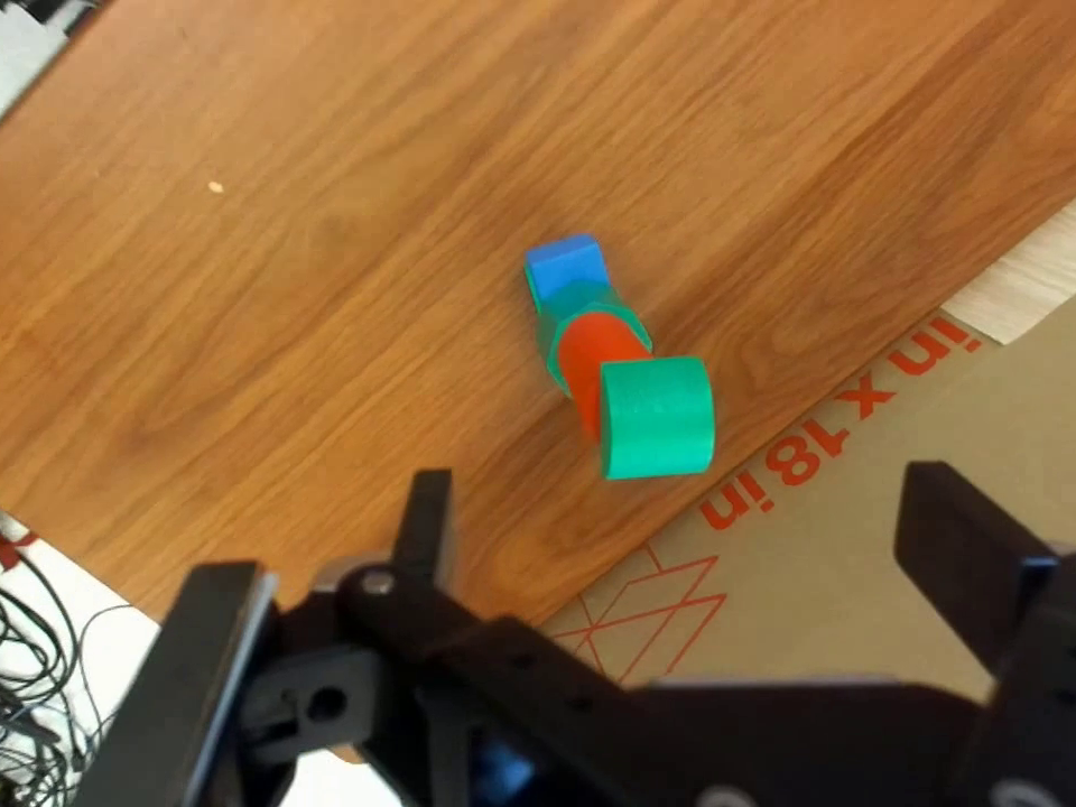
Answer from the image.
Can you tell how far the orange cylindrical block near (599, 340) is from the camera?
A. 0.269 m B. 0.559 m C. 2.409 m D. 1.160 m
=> A.
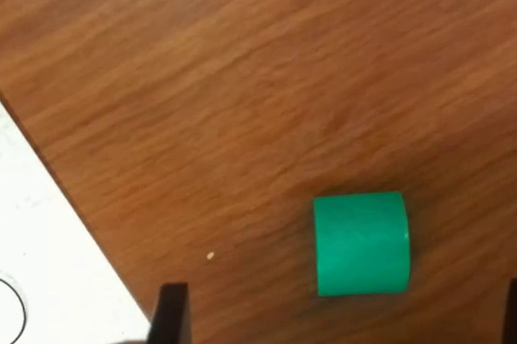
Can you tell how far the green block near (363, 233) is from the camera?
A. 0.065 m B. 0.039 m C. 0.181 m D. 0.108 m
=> C.
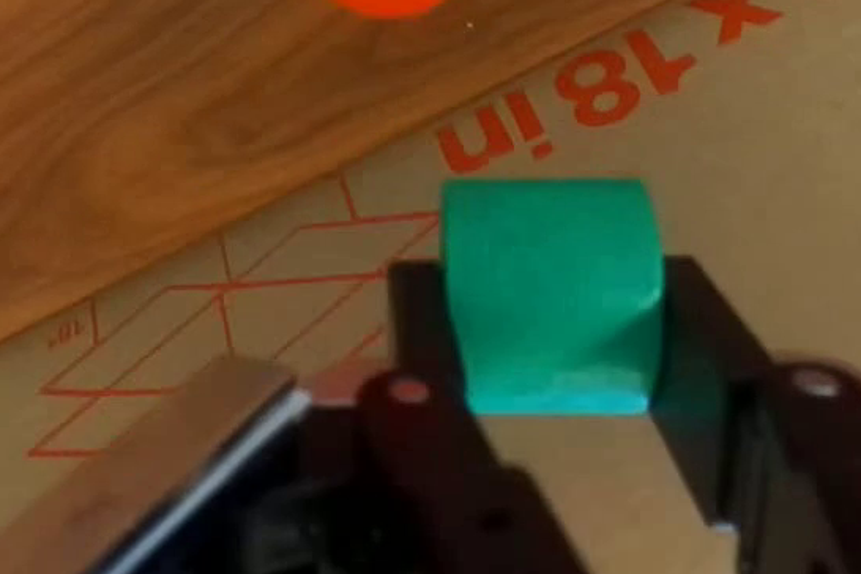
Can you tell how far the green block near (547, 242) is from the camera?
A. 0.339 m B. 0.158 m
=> B.
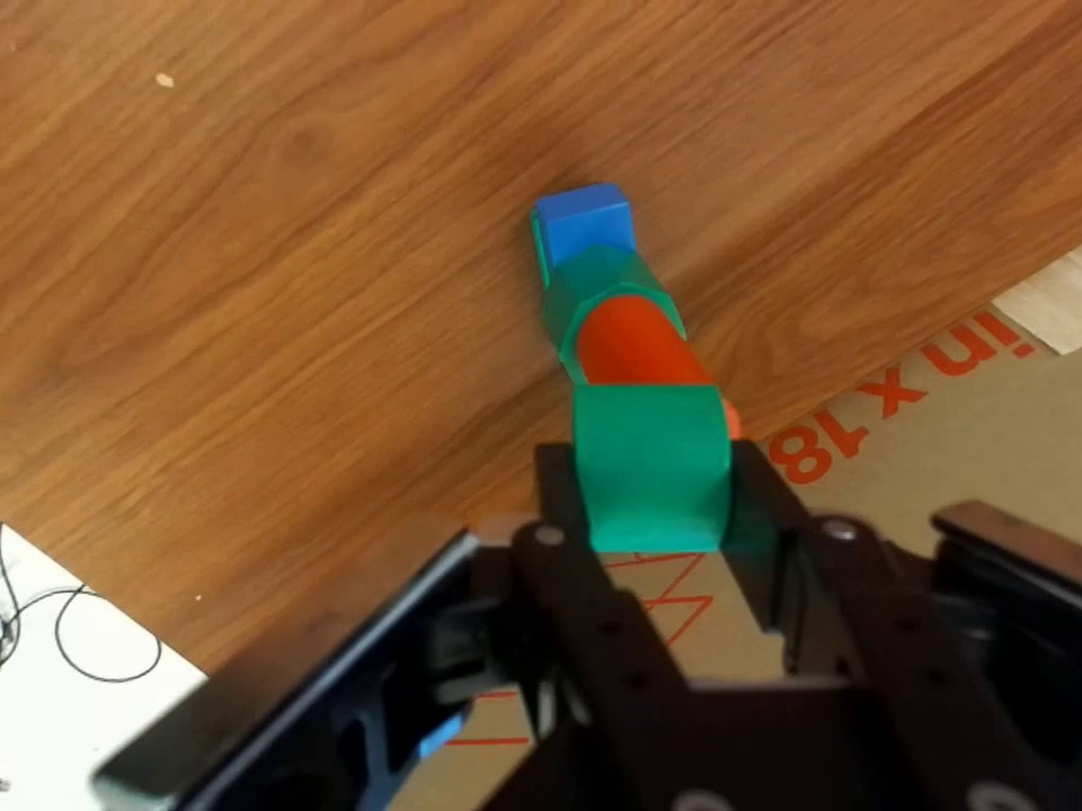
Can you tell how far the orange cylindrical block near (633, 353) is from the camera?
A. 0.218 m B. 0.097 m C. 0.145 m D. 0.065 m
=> A.
